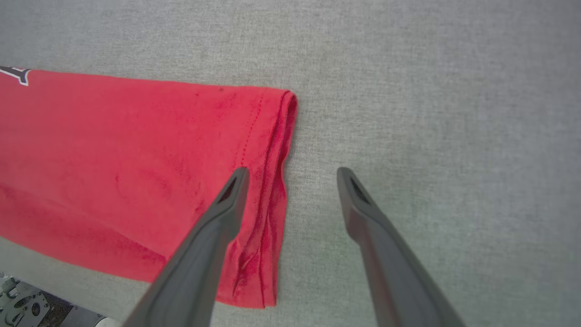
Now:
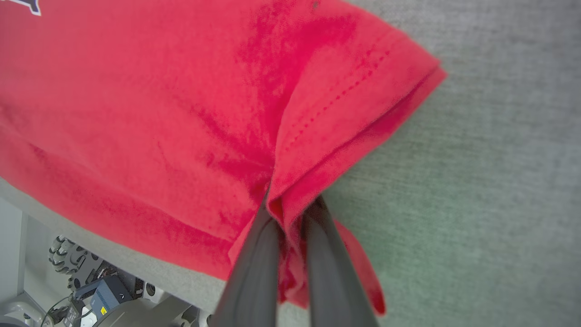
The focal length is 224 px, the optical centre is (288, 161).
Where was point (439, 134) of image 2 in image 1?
[303, 173]
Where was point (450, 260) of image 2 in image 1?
[319, 257]
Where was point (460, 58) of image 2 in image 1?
[311, 128]
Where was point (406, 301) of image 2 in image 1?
[296, 293]
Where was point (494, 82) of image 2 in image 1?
[331, 141]
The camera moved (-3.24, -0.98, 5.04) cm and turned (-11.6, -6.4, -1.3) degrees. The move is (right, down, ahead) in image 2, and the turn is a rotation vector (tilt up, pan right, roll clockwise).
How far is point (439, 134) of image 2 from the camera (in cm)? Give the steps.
Match in image 1: (303, 173)
Lens distortion: small
Without the rotation = (303, 173) rotated by (11.6, 6.4, 1.3) degrees = (329, 128)
Disparity in x = 329 - 439 = -110 px
Pixels from centre = 329 - 288 = 41 px
Depth = (focal length * move right - pixels from centre * move ahead) / disparity = (224 * (-3.24) - 41 * 5.04) / (-110) = (-725.76 - 206.64) / (-110) = -932.4 / (-110) = 8.5 cm
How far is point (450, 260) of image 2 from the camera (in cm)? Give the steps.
Match in image 1: (319, 257)
Lens distortion: small
Without the rotation = (319, 257) rotated by (11.6, 6.4, 1.3) degrees = (341, 209)
Disparity in x = 341 - 450 = -109 px
Pixels from centre = 341 - 288 = 53 px
Depth = (focal length * move right - pixels from centre * move ahead) / disparity = (224 * (-3.24) - 53 * 5.04) / (-109) = (-725.76 - 267.12) / (-109) = -992.88 / (-109) = 9.1 cm
